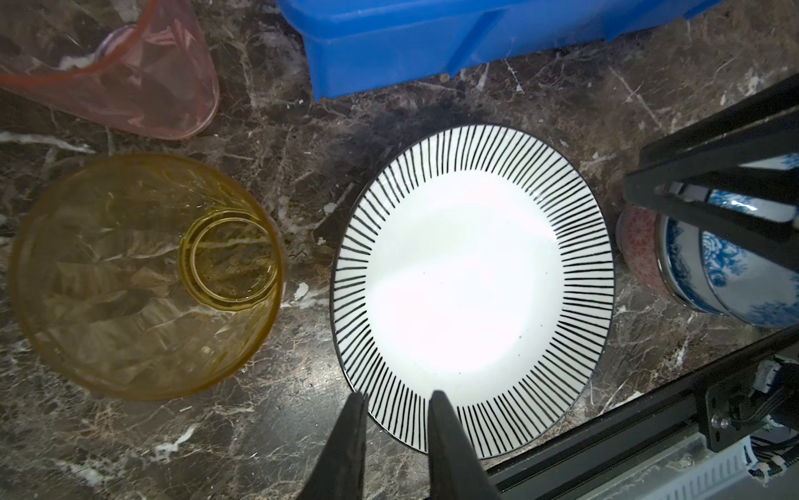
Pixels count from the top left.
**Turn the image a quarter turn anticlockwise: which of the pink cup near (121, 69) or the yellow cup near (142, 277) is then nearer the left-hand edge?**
the pink cup

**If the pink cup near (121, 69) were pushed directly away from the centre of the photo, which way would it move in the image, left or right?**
left

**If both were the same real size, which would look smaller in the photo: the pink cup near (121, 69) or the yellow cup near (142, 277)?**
the yellow cup

